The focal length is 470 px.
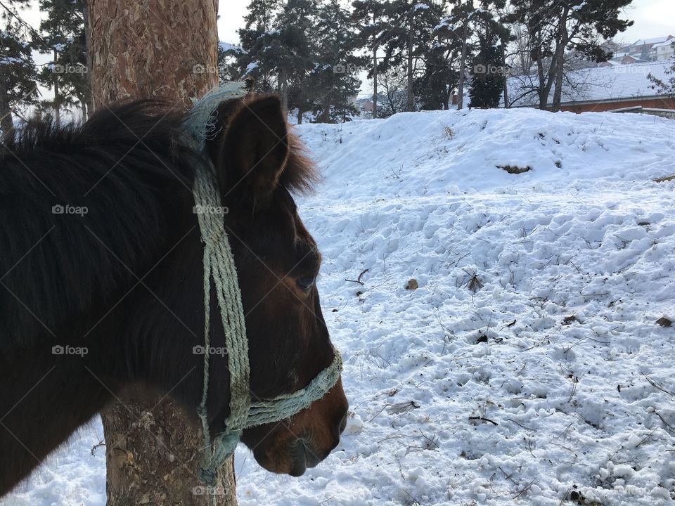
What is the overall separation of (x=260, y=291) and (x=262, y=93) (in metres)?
0.56

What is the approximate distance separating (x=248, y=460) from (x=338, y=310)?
2553 millimetres

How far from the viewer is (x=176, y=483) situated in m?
2.22

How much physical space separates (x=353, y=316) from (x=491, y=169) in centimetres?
529

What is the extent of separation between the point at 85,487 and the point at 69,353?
2.35 m

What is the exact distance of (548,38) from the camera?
25234mm

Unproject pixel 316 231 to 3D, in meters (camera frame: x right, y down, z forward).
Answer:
(-0.38, -0.38, 8.32)

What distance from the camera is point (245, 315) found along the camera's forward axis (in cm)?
136

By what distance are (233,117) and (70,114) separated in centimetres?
62

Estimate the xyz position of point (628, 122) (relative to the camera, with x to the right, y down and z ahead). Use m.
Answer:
(6.67, -2.99, 10.72)

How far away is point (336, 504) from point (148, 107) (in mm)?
2360

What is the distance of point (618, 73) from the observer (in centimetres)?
3384

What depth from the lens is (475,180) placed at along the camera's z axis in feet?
29.2

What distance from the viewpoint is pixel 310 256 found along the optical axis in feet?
4.86

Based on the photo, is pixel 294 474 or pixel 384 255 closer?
pixel 294 474

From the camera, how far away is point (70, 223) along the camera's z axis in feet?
3.81

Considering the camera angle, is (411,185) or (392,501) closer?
(392,501)

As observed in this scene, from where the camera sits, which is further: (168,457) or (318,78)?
(318,78)

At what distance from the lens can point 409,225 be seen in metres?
7.28

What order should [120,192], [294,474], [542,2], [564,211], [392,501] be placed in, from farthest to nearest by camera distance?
[542,2] → [564,211] → [392,501] → [294,474] → [120,192]

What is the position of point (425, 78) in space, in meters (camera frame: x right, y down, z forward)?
(5.53, -10.94, 29.31)

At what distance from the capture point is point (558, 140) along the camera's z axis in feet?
31.5

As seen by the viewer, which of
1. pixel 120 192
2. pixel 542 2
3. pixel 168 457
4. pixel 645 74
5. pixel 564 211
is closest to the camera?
pixel 120 192
